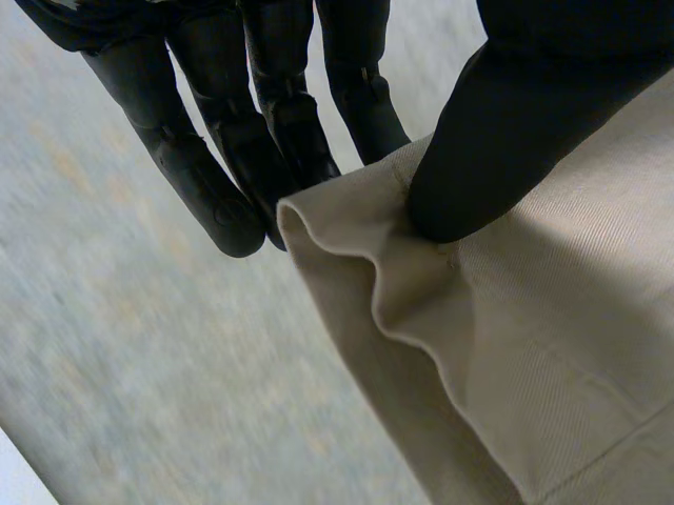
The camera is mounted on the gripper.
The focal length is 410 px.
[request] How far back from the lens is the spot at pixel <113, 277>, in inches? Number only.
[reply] 18.2
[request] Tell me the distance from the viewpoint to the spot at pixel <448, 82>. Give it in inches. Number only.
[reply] 20.8
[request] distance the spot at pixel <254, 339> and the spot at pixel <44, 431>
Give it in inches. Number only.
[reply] 10.0
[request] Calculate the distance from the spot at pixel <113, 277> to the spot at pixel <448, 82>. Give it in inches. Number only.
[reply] 18.5
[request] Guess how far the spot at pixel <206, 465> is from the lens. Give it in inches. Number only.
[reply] 18.9
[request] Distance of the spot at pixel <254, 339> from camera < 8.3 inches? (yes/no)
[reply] No
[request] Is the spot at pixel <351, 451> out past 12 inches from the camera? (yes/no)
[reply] Yes
